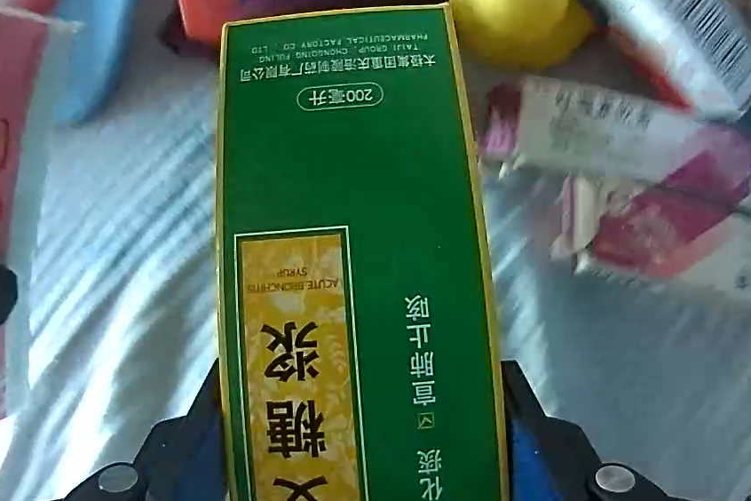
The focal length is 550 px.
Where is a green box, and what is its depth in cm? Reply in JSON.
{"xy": [366, 430], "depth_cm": 8.8}
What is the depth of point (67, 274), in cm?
18.5
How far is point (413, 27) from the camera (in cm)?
10.6
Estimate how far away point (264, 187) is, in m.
0.099
